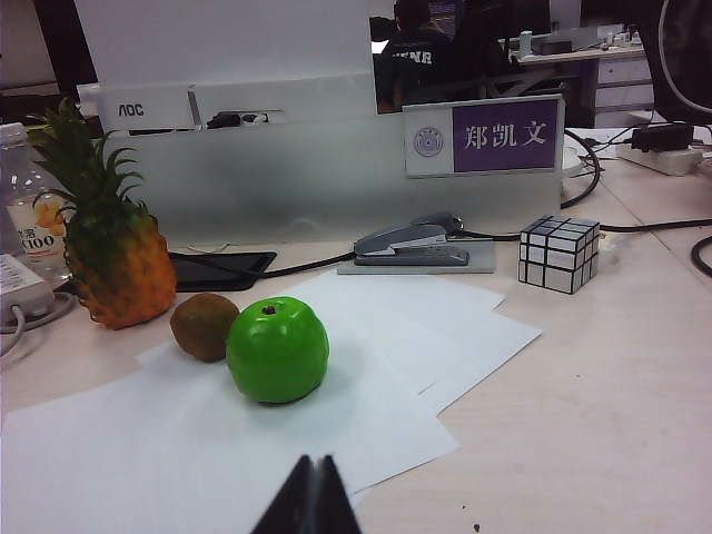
1. need width of the silver cube near (559,251)
roughly 3.1 inches
2. What's the distance to the pineapple near (115,254) from the camera position?
roughly 19.5 inches
3. For the kiwi near (204,325) and the stapler near (412,244), which is farther from the camera?
the stapler
